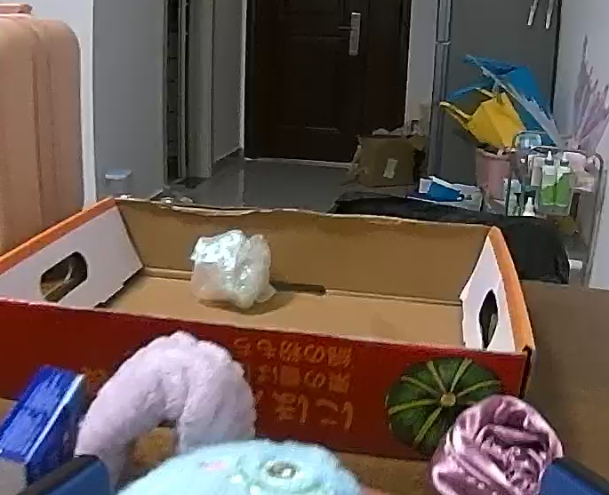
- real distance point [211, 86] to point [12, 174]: 3.66 metres
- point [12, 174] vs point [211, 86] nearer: Point [12, 174]
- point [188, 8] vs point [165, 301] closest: Point [165, 301]
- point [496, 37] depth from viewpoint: 2.77 metres
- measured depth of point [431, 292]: 0.53 metres
